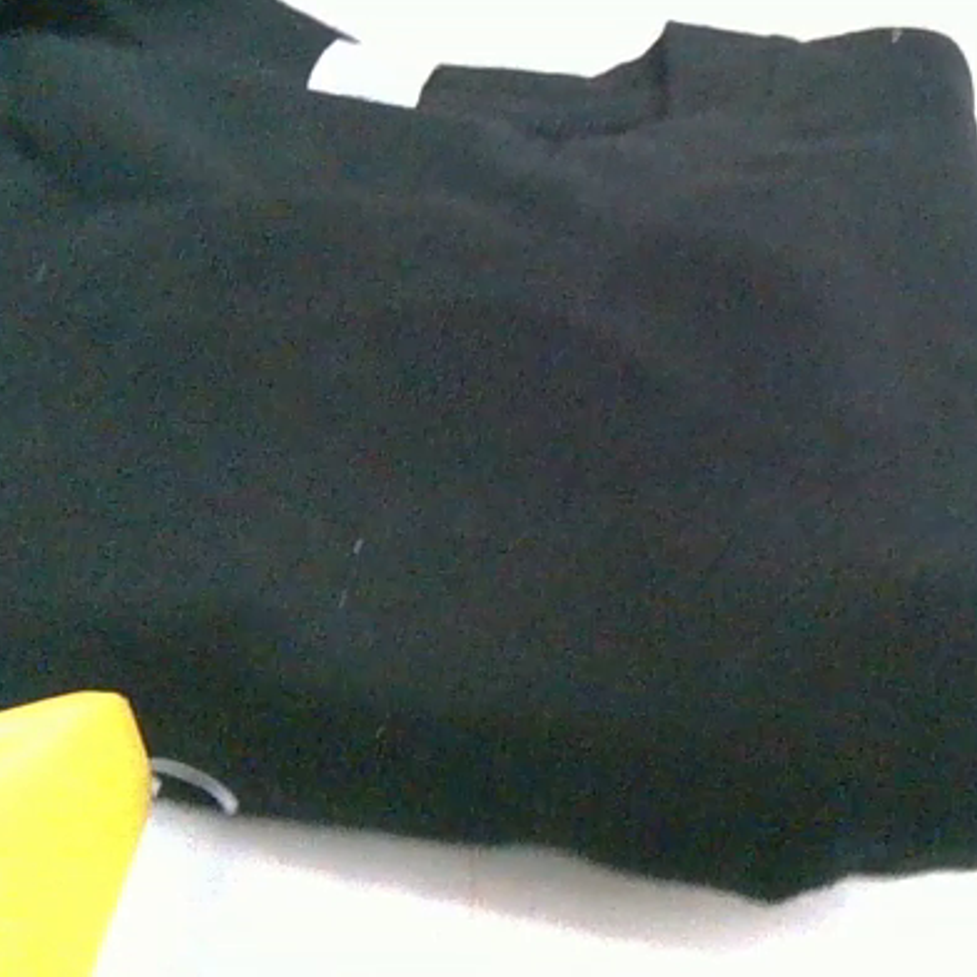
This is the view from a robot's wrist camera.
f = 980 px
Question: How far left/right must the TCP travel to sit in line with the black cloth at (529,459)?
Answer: left by 1.5 centimetres

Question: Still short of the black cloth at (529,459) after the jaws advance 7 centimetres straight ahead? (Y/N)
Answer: N

